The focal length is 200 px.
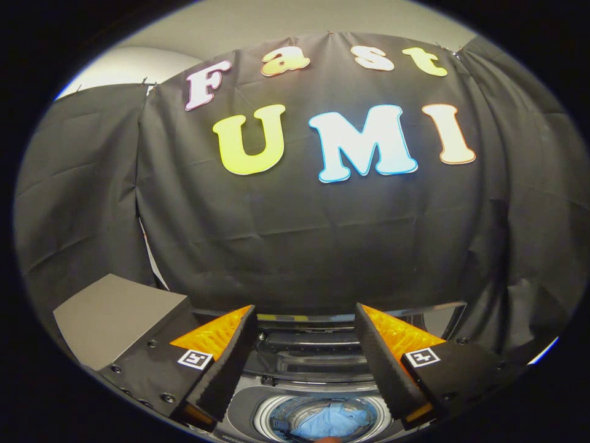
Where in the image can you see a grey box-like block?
[113, 314]

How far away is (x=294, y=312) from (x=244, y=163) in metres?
0.778

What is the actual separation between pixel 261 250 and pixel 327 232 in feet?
0.940

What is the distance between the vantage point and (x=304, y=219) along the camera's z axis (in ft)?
2.515

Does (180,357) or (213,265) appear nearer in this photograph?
(180,357)

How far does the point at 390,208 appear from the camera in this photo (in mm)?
672

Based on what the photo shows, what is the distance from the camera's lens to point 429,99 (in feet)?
1.742

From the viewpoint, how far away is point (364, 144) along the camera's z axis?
651 millimetres

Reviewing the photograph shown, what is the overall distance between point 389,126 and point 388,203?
339 millimetres

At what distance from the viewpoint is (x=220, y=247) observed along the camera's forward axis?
0.849 meters

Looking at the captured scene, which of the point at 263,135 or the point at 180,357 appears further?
the point at 263,135

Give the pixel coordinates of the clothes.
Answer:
[331, 421]

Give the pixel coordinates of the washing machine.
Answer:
[316,369]

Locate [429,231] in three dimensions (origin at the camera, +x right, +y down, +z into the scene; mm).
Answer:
(514, 37, 650)

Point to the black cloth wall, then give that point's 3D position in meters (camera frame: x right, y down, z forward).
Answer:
(303,234), at (0.034, 0.056, 0.775)

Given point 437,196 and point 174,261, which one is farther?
point 174,261

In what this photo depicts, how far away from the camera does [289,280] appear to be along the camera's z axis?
2.681ft

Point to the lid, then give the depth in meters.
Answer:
(432, 320), 0.166 meters

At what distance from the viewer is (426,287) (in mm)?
695

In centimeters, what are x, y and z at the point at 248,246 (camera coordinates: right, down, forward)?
(-19.7, 11.9, 83.1)

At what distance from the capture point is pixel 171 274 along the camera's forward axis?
2.859 feet

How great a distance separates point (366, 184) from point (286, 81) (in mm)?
618
